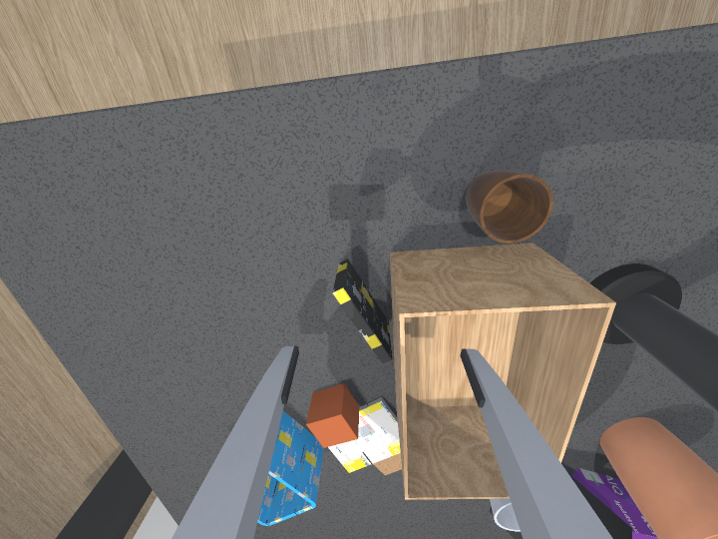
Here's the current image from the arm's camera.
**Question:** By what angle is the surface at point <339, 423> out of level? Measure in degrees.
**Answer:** 1

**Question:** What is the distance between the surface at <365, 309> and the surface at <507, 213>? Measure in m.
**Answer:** 0.158

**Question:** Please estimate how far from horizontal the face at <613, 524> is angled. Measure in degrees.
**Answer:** 90

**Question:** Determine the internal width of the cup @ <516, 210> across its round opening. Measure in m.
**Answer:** 0.048

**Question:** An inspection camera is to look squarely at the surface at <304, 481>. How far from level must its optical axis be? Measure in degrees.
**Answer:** 0

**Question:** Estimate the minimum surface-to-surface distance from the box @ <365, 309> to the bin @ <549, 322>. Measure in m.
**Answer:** 0.004

